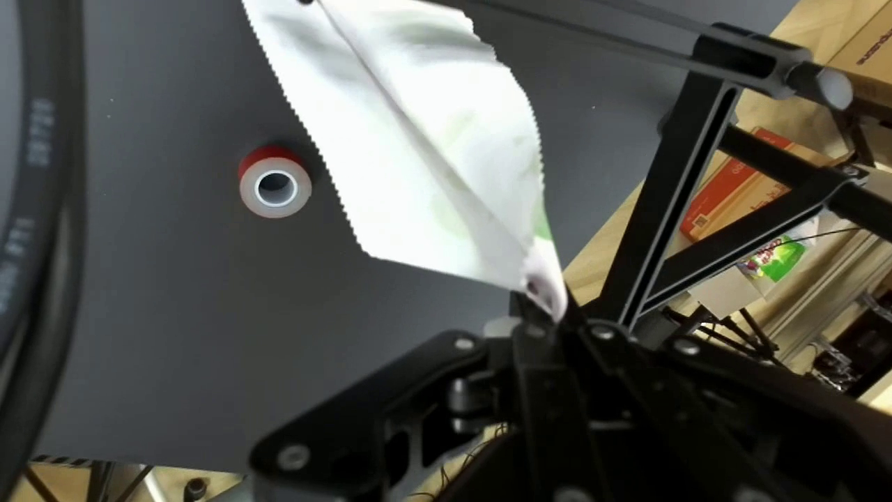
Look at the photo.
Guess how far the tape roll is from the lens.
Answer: approx. 40.2 cm
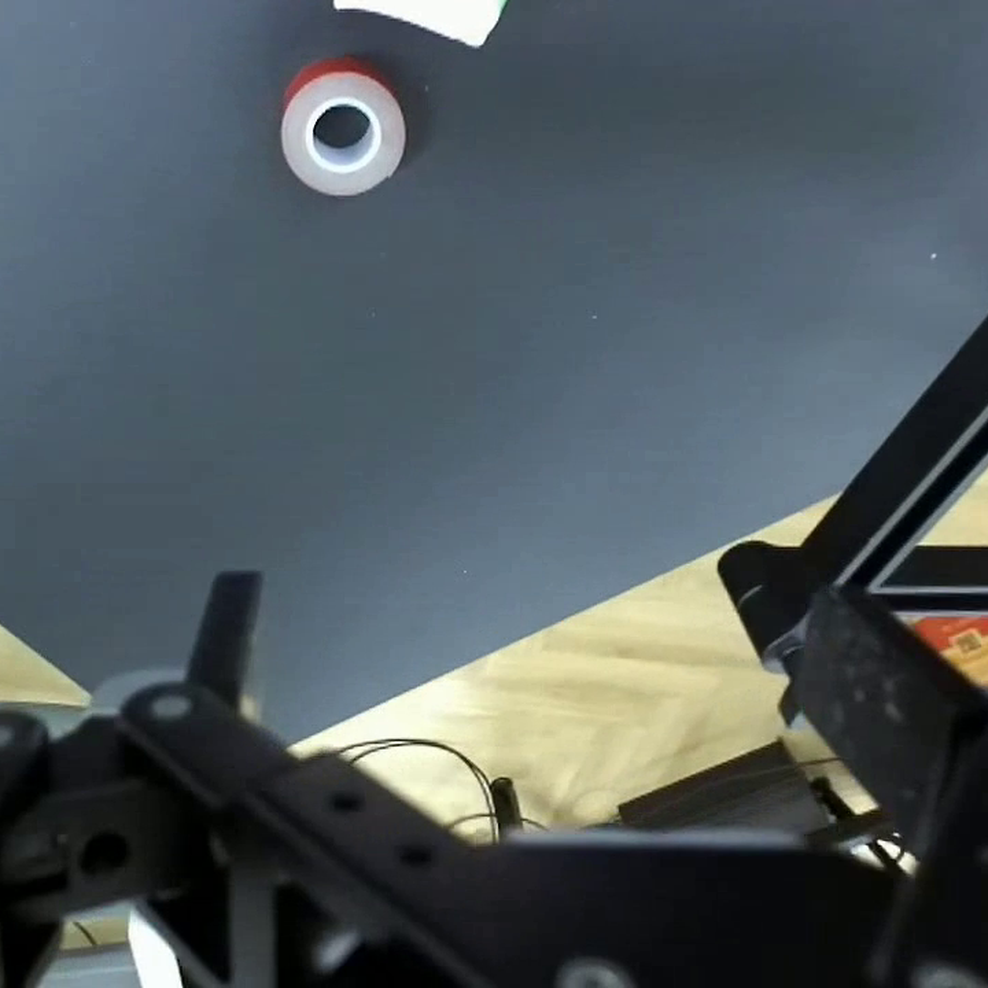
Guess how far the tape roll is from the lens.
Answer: approx. 41.7 cm
